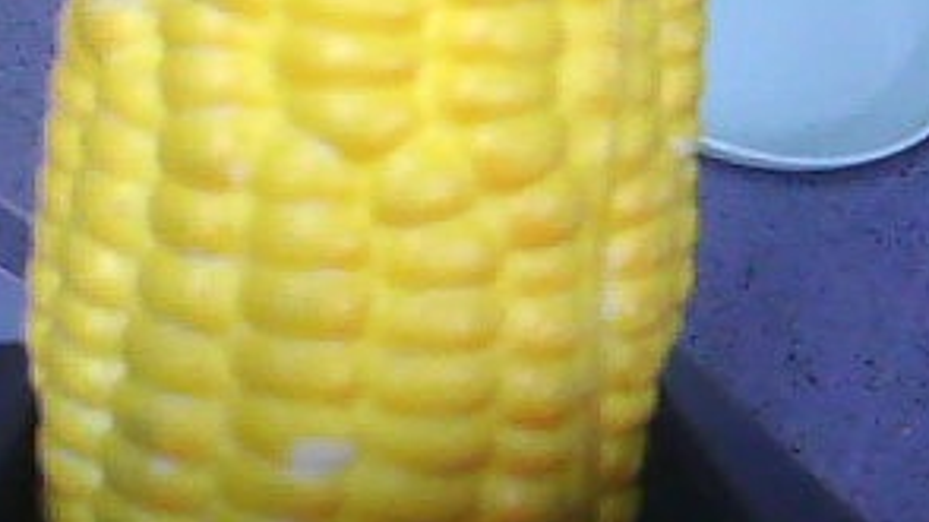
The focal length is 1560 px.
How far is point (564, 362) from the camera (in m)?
0.097
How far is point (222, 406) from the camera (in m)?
0.094
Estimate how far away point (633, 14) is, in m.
0.097
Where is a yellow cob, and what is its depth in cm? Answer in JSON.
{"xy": [368, 223], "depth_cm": 9.3}
